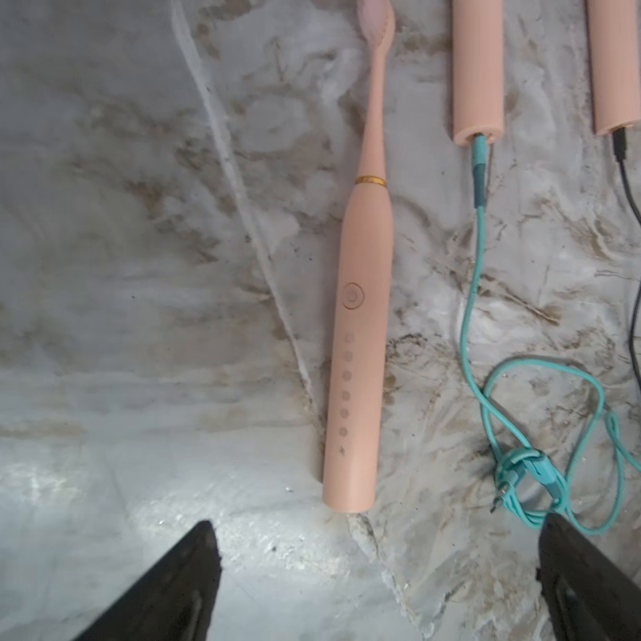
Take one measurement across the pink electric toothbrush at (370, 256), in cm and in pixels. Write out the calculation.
Physical span ≈ 2.3 cm
Opposite edges: (340, 254), (391, 258)
Span in the image = √((391 − 340)² + (258 − 254)²) = 51 px
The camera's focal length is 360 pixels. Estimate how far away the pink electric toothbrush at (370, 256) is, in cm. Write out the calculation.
Distance from the camera = focal length × physical span / span in the image = 360 × 2.3 / 51 = 16.2 cm
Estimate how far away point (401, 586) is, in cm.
19.9
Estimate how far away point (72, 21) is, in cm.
12.1
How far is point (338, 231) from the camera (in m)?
0.167
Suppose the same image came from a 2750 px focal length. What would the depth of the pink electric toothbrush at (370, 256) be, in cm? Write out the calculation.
Distance from the camera = focal length × physical span / span in the image = 2750 × 2.3 / 51 = 124.0 cm
